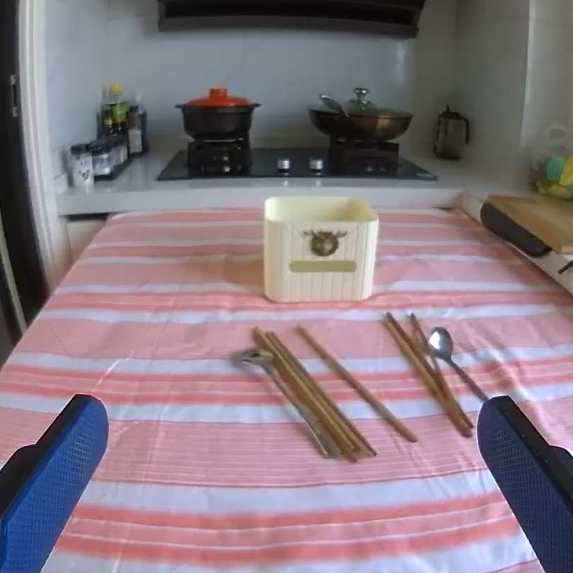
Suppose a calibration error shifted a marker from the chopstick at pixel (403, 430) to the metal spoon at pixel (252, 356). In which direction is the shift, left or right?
Left.
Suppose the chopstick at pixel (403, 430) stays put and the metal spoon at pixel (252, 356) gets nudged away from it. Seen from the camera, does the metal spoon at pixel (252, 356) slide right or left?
Left.
